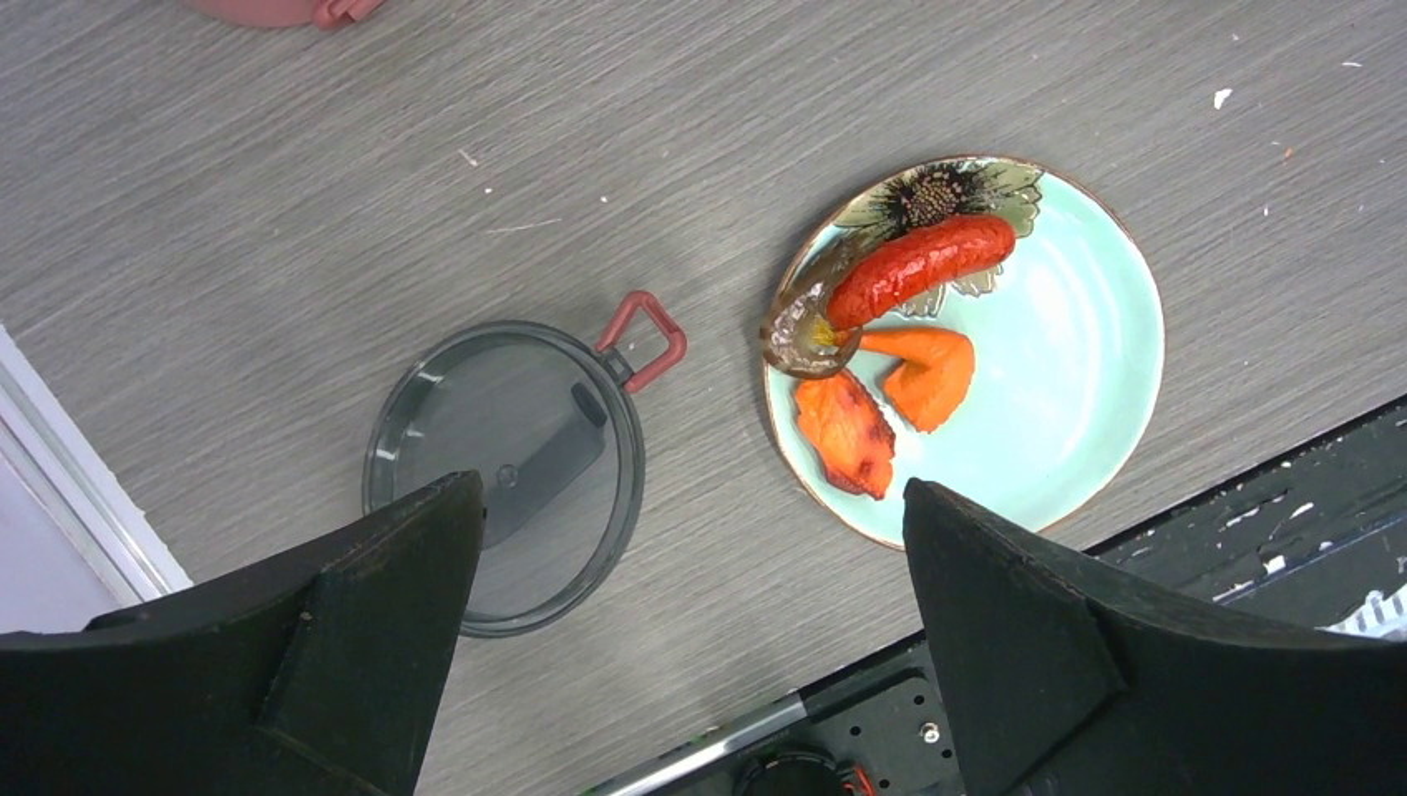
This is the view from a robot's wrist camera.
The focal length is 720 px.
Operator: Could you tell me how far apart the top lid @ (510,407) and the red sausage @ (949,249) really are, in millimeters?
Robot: 226 mm
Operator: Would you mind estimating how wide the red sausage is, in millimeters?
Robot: 27 mm
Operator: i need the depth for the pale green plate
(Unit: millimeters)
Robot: 362 mm
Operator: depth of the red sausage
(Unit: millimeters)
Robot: 325 mm
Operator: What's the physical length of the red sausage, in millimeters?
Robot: 89 mm
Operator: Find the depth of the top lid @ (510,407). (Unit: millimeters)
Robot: 366 mm
